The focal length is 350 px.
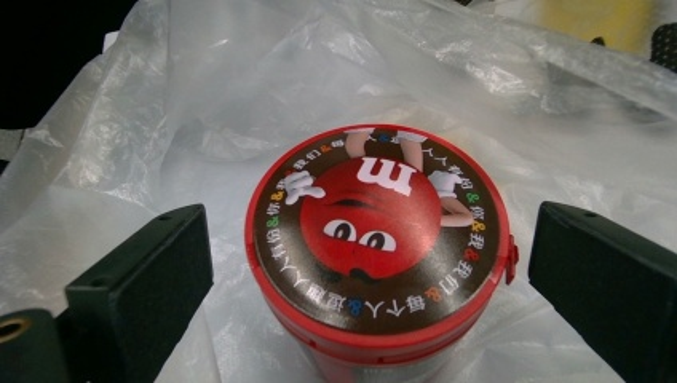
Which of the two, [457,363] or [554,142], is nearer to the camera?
[457,363]

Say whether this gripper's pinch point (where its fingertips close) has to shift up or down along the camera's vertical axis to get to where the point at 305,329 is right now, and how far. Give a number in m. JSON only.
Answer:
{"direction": "down", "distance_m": 0.023}

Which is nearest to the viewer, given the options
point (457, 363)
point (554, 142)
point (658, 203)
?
point (457, 363)

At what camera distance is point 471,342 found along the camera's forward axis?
134 mm

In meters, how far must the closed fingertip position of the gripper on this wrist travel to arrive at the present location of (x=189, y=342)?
0.09

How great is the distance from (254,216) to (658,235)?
0.592 ft

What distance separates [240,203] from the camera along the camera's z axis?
0.597 feet

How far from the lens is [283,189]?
91 millimetres

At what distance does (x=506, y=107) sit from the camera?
0.21 m

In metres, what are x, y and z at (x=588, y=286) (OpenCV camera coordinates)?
(0.053, 0.020, 0.072)

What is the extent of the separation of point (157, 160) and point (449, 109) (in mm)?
178

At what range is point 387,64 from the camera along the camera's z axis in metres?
0.23

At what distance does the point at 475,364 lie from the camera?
0.13 meters

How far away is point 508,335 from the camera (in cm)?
13.5

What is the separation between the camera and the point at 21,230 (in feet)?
0.58

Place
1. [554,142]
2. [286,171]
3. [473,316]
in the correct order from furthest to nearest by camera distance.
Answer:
[554,142], [286,171], [473,316]

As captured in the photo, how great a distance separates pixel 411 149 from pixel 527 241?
0.320ft

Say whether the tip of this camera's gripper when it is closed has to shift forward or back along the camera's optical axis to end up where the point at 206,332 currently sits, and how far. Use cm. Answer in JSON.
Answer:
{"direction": "forward", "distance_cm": 3.1}

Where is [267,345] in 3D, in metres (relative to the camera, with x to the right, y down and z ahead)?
(-0.028, 0.062, 0.139)

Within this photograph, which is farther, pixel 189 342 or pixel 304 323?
pixel 189 342

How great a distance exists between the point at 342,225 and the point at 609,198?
158 mm

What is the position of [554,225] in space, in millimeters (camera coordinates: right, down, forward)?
(50, 8, 80)

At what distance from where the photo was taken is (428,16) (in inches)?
8.92

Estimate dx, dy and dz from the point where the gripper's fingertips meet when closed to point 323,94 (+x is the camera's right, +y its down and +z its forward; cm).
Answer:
(-1.8, -6.9, 11.3)

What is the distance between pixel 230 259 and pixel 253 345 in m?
0.04

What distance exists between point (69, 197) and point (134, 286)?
0.17 meters
